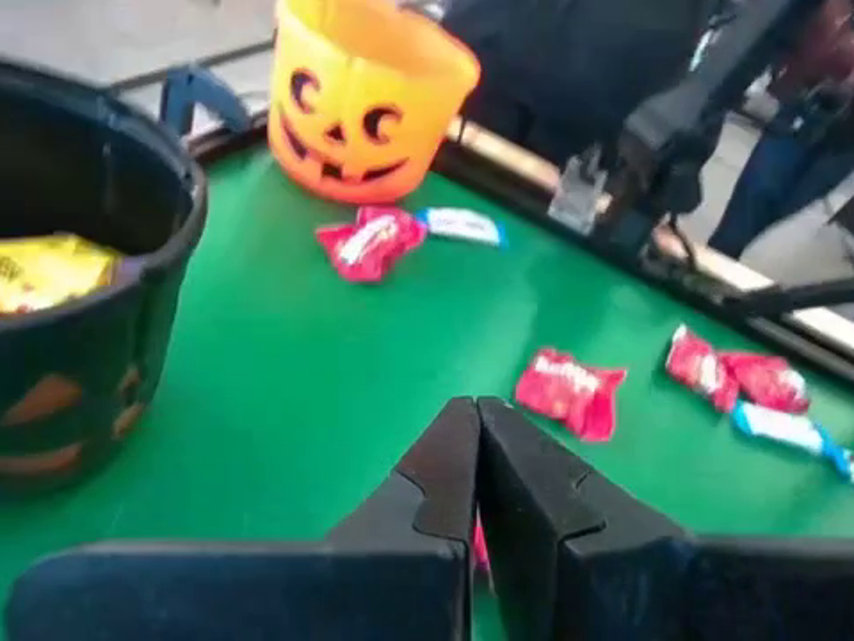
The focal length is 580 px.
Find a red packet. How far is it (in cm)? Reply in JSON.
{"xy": [370, 243], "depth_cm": 45.1}
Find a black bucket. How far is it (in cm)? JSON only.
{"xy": [6, 152], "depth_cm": 28.0}
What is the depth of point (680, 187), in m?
0.552
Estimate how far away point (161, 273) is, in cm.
20.1
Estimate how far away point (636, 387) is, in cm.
47.9
